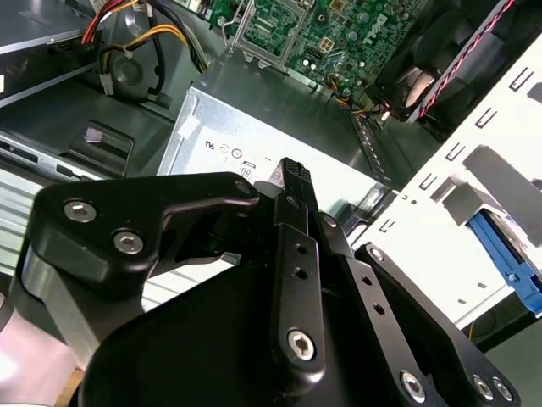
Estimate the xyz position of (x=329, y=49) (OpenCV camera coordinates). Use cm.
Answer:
(5.4, -13.6, 29.9)

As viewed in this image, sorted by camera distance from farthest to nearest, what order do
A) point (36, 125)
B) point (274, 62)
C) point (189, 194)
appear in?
point (274, 62)
point (36, 125)
point (189, 194)

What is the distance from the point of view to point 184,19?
298 millimetres

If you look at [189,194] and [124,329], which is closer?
[124,329]

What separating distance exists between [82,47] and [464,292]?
0.556 m

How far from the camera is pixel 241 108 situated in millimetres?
200

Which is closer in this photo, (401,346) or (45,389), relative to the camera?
(401,346)

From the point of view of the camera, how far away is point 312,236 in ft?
0.394

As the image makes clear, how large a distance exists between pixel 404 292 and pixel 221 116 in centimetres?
14.1

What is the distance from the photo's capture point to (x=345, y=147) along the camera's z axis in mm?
237

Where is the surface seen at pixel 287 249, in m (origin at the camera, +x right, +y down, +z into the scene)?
(0.005, 0.013, 0.089)

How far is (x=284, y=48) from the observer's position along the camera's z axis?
0.286m

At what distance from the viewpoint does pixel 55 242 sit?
66mm

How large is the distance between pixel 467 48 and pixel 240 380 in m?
0.177

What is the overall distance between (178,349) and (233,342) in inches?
0.45

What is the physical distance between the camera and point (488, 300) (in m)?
0.493

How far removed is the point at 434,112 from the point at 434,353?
144 millimetres

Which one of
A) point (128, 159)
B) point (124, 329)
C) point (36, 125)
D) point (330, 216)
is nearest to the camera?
point (124, 329)

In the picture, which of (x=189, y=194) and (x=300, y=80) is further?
(x=300, y=80)

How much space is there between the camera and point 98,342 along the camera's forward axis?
0.199 feet

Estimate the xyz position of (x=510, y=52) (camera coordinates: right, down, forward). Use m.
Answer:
(0.118, -0.073, 0.163)

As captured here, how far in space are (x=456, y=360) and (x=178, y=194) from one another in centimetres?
8.4

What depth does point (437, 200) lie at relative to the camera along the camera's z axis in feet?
1.159
